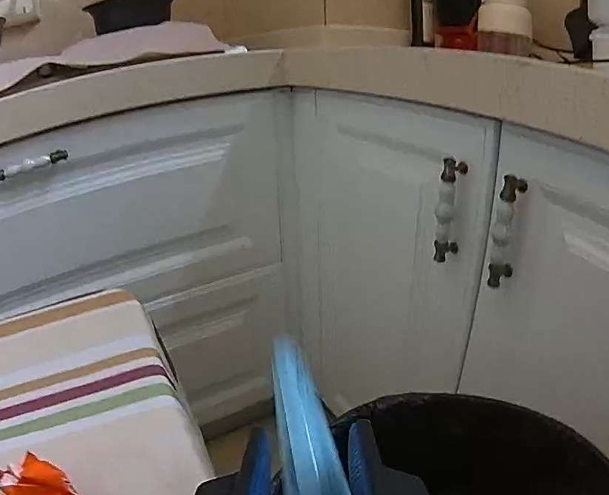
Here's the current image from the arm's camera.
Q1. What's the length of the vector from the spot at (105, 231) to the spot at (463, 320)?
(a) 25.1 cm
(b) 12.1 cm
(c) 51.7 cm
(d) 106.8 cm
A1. (c) 51.7 cm

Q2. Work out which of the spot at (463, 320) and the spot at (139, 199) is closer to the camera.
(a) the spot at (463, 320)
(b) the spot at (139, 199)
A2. (a) the spot at (463, 320)

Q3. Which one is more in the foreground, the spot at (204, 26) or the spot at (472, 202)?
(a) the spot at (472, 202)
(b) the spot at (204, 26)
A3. (a) the spot at (472, 202)

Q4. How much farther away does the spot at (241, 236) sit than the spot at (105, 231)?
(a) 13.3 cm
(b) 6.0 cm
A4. (a) 13.3 cm

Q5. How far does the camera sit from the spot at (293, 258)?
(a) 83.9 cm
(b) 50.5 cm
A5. (a) 83.9 cm

